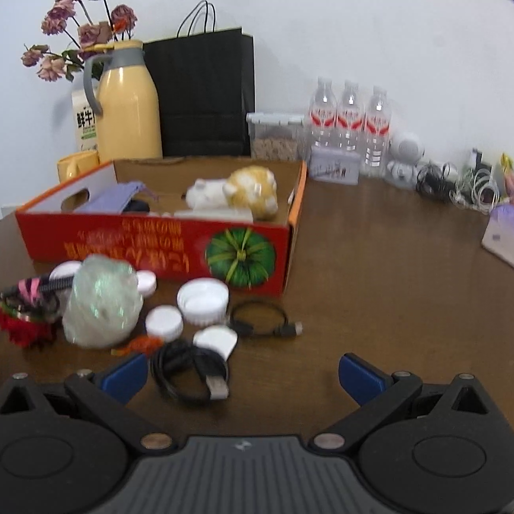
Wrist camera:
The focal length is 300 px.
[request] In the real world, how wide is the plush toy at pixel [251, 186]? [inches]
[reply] 2.2in.
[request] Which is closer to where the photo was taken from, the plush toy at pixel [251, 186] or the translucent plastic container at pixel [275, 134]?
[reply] The plush toy.
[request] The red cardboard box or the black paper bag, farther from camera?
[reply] The black paper bag.
